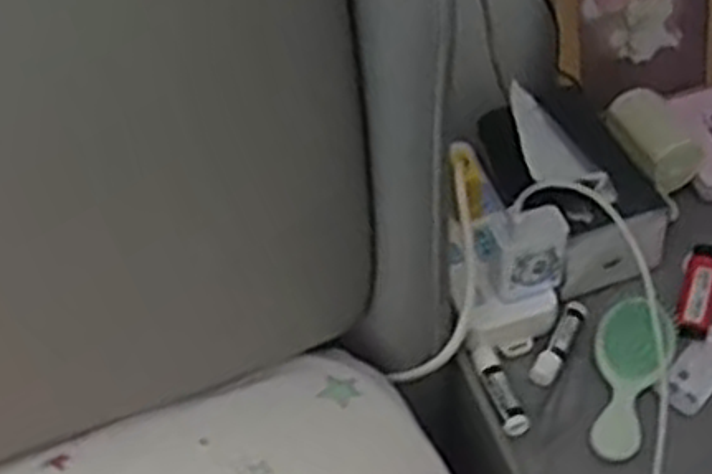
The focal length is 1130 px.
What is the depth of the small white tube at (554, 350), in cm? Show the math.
Opposite edges: (582, 303), (536, 386)
Actual size ~ 6.7 cm
Size in the image = sqrt((582 - 536)**2 + (386 - 303)**2) = 95 px
Depth = focal length * actual size / size in the image = 1130 * 6.7 / 95 = 79.7 cm
